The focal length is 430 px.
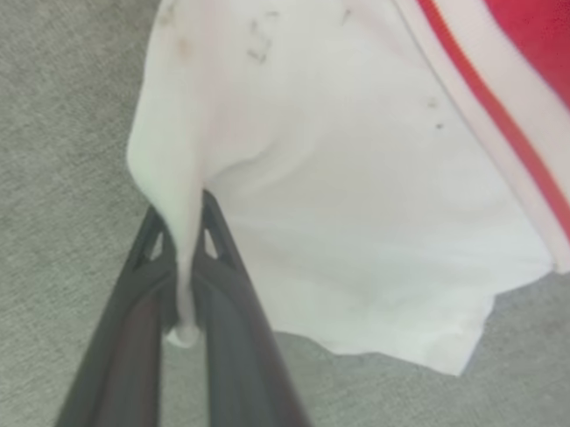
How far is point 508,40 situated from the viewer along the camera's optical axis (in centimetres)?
11.7

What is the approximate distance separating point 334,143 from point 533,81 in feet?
0.175

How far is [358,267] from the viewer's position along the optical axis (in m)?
0.130

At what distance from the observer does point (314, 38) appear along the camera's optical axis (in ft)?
0.354

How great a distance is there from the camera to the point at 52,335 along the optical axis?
13.0 cm

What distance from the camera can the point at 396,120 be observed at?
118 mm

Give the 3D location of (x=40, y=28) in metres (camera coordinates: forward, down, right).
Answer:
(0.102, -0.050, -0.066)

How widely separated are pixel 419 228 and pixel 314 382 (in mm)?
63

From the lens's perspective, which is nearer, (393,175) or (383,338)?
(393,175)

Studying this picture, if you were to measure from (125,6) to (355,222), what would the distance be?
8.6 centimetres

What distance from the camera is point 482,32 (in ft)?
0.378

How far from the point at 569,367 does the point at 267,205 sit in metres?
0.124

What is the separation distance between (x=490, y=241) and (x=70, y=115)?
12.2 cm

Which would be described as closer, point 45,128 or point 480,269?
point 45,128

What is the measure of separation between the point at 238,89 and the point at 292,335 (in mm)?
79

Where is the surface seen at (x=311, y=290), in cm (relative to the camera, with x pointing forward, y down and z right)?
(13.3, 2.2, 0.7)

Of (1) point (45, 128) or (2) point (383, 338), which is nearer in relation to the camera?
(1) point (45, 128)

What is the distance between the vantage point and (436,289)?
13.6cm

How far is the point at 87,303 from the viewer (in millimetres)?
128

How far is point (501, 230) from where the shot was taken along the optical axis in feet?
0.425

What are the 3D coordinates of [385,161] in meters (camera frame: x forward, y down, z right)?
(0.120, -0.014, 0.026)
